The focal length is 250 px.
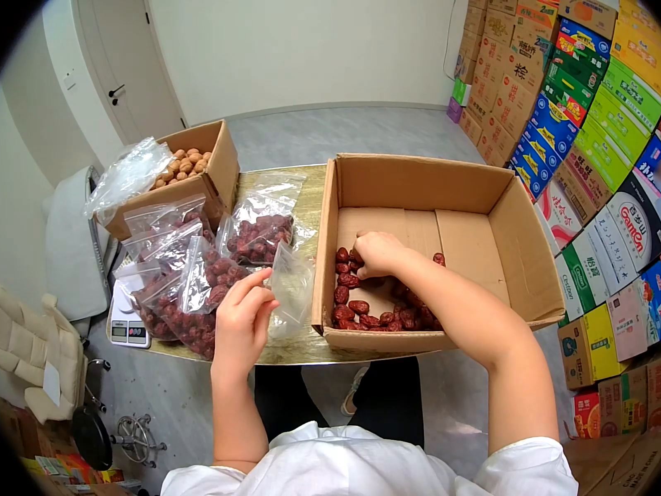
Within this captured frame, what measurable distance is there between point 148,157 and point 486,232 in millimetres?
911

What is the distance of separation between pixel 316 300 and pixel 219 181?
0.364m

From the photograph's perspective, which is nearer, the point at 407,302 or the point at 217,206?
the point at 407,302

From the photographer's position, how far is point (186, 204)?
482 mm

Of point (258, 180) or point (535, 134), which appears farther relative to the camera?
point (535, 134)

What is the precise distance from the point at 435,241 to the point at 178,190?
569 mm

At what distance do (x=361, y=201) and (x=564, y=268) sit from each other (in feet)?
4.467

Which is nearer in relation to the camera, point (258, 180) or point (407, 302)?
point (407, 302)

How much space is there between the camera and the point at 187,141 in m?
0.592

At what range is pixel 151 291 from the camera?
391 mm

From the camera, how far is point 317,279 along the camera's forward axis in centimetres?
35.0

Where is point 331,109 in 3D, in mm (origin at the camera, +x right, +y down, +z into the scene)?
(-7, -1431, 2344)

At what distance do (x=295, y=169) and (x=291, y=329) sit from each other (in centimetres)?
45.4

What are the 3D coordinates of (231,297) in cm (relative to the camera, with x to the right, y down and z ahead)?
(-11.9, 5.9, 28.6)

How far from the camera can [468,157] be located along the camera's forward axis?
181.6 cm

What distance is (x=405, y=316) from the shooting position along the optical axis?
0.420 m

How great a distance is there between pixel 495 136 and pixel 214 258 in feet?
6.927

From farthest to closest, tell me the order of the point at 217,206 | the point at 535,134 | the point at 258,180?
1. the point at 535,134
2. the point at 258,180
3. the point at 217,206

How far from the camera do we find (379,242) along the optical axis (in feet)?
1.367

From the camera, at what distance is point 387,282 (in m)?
0.478

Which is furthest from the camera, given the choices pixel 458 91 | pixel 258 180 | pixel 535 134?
pixel 458 91

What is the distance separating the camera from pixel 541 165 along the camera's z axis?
3.727ft

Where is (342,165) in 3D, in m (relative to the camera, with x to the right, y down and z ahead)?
(0.022, -0.164, 0.488)
